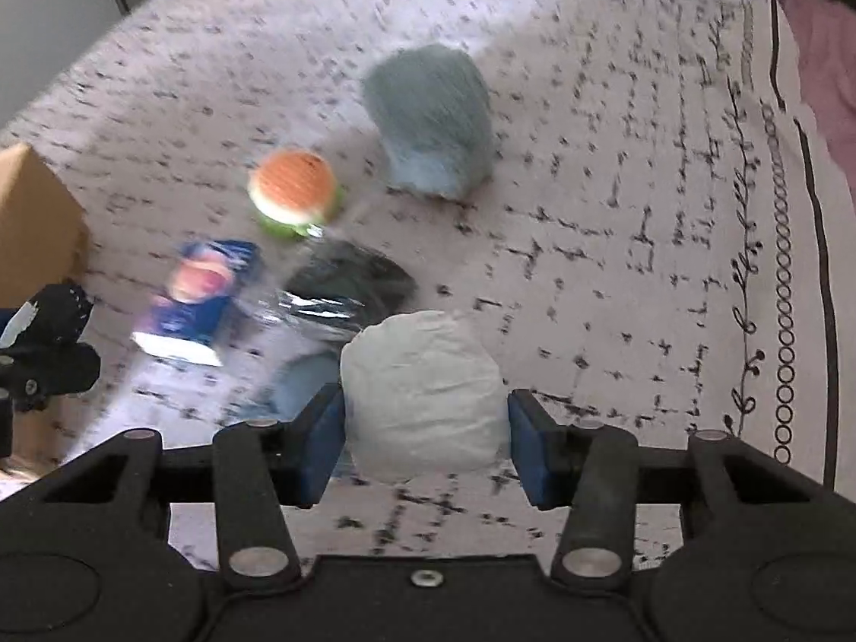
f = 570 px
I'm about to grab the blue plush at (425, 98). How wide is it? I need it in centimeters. 6.3
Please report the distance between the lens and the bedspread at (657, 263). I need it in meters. 0.296
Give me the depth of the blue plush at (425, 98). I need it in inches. 11.8
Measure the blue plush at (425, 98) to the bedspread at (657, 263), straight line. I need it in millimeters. 157
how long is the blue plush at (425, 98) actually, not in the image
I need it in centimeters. 9.1
